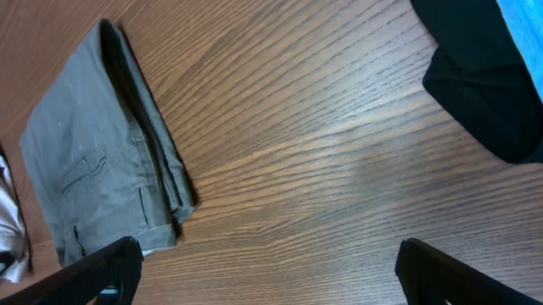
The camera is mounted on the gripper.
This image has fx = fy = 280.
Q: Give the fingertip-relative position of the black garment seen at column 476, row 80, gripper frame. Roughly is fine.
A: 13 cm right; 4 cm up; 11 cm forward
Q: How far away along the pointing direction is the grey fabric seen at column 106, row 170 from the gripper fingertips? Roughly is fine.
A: 23 cm
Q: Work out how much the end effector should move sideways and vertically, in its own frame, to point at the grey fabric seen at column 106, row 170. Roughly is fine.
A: 21 cm left; 9 cm down
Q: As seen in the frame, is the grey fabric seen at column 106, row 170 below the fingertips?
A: no
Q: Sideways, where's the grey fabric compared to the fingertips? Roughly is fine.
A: 21 cm left
